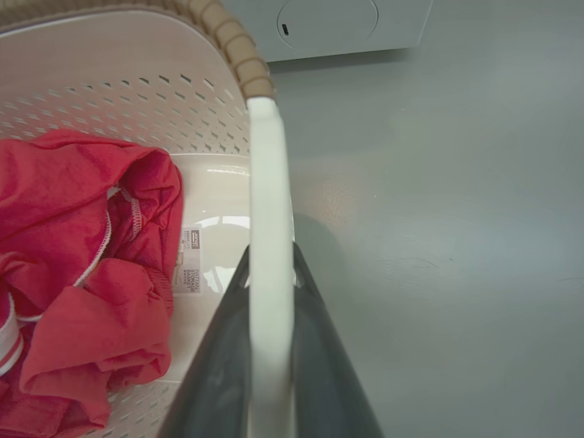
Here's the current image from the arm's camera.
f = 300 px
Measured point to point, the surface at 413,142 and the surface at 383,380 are 16.8 centimeters apart.
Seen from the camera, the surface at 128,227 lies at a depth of 21.8 centimeters.
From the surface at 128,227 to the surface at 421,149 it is 22.0 centimeters.
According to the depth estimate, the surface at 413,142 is 22.3 centimeters from the camera.
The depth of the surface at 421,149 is 22.1 centimeters.
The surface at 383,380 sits 19.6 centimeters from the camera.
